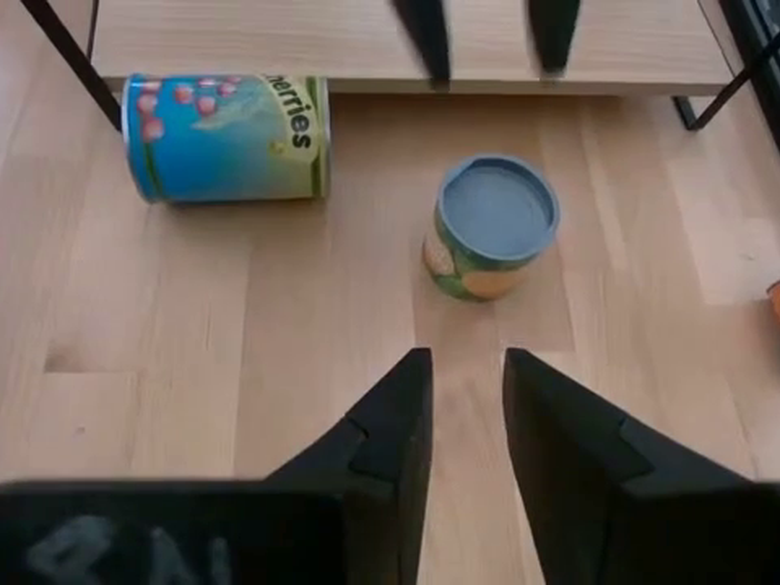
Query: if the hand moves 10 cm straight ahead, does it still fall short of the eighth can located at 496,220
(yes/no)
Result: Yes.
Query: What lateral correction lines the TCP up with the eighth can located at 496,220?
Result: Right: 2.6 cm.
